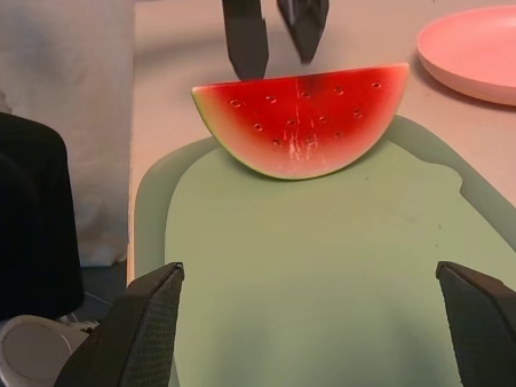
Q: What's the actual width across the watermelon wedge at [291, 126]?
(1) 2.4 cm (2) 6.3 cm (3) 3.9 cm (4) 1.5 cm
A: 2
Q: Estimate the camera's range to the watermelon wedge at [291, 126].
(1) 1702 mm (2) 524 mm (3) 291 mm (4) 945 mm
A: 3
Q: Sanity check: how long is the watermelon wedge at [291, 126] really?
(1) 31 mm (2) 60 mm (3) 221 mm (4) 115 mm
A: 4
